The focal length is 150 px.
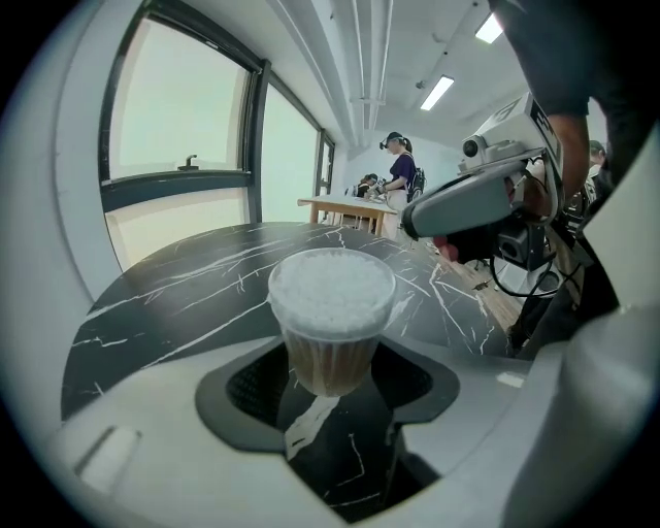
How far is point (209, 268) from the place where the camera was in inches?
10.37

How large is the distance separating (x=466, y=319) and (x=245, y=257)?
443 mm

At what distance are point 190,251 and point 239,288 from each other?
0.233 m

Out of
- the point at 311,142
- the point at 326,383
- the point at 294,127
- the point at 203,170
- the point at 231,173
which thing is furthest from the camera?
the point at 311,142

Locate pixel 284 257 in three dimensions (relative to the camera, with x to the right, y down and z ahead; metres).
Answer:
(-0.098, -0.007, 0.337)

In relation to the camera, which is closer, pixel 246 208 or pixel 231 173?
pixel 231 173

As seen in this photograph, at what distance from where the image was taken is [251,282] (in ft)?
0.806

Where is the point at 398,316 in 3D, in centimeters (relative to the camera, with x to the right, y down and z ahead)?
(10.3, 8.2, 20.8)

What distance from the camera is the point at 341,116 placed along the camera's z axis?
1.793 m

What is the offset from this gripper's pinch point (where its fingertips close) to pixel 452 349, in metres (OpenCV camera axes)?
(0.154, 0.063, 0.044)

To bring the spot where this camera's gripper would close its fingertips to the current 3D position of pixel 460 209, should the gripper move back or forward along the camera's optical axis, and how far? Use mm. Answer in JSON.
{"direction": "back", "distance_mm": 30}

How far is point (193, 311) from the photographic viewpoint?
0.552 feet

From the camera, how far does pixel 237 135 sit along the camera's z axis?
761mm

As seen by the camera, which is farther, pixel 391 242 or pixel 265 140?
pixel 265 140

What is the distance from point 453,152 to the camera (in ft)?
8.703

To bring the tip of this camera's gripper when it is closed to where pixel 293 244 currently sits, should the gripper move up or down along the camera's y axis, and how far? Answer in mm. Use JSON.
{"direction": "up", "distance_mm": 94}

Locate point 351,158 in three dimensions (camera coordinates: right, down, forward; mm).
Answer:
(540, -2408, 3253)

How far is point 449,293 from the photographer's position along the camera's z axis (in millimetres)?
267

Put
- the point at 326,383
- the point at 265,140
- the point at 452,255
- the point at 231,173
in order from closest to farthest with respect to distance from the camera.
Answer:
the point at 326,383 → the point at 452,255 → the point at 231,173 → the point at 265,140

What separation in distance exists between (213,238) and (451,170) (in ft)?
14.823

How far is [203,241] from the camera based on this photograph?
14.59 inches

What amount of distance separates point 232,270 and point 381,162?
389.2cm

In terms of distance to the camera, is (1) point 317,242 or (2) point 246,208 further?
(2) point 246,208

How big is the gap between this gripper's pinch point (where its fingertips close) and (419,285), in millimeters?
250

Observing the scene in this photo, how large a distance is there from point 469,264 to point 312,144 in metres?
3.191

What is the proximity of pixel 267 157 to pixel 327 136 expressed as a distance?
1.826 metres

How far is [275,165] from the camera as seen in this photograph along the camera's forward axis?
1239mm
